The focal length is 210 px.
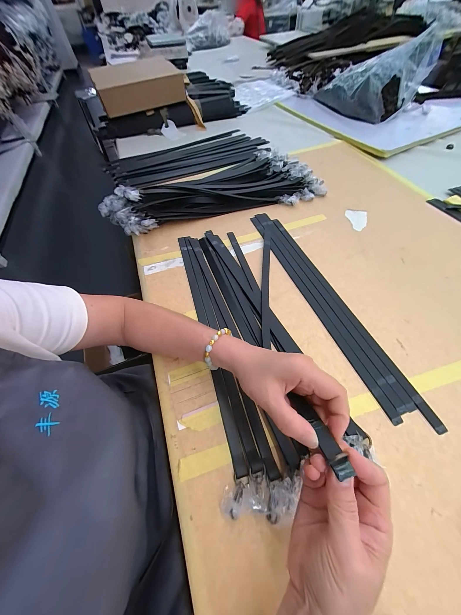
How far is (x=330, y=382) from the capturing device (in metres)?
0.20

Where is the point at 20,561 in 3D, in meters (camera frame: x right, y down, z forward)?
(-0.144, 0.174, 0.146)

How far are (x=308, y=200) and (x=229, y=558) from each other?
719 mm

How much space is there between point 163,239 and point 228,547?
1.818 feet

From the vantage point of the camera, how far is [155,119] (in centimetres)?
87.3

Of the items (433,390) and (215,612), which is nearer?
(215,612)

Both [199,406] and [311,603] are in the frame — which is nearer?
[311,603]

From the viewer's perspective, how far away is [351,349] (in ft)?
1.22

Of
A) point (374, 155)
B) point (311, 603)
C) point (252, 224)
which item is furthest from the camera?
point (374, 155)

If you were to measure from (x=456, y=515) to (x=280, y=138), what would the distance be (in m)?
1.33

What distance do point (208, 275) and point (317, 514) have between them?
0.39 metres

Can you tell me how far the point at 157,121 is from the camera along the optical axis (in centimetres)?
87.3

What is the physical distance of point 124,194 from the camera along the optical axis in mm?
502

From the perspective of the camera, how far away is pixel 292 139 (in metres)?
1.03

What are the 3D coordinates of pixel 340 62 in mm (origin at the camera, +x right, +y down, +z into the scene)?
(602, -1332, 1165)

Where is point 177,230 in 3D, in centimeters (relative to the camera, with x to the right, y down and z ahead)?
(-13.7, -19.8, 55.1)

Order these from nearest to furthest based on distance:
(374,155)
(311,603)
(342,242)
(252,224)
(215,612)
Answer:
(311,603) → (215,612) → (342,242) → (252,224) → (374,155)

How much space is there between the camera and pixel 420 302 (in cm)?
41.1

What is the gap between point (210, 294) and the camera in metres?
0.44

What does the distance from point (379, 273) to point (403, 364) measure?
0.648 ft

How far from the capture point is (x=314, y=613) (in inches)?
6.43

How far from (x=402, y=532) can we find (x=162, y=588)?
1.189ft

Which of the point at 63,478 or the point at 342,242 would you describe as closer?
the point at 63,478
